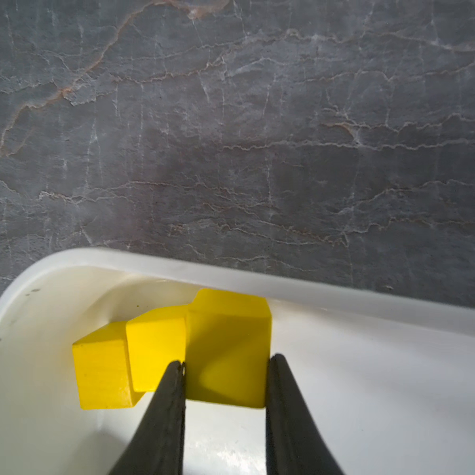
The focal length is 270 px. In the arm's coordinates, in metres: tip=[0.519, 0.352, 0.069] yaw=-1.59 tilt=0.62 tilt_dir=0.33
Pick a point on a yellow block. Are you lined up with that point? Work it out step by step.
Yellow block: at (226, 354)
Spot straight below the gripper: (221, 381)
Error right in the image ≈ 0.005 m
Error up in the image ≈ 0.013 m
Image right, in the arm's axes = (cos(yaw), sin(yaw)) = (cos(-1.59), sin(-1.59)) = (-0.019, -1.000)
Image up, in the arm's axes = (-sin(yaw), cos(yaw)) = (1.000, -0.019)
Move = error right * image right + error up * image up = 0.005 * (-0.019, -1.000) + 0.013 * (1.000, -0.019) = (0.013, -0.005) m
Target = tip + move = (0.519, 0.352) + (0.013, -0.005) = (0.532, 0.347) m
Distance to move = sqrt(0.013^2 + (-0.005)^2) = 0.014 m
Lined up (within 0.02 m)? 0.014 < 0.02, so yes
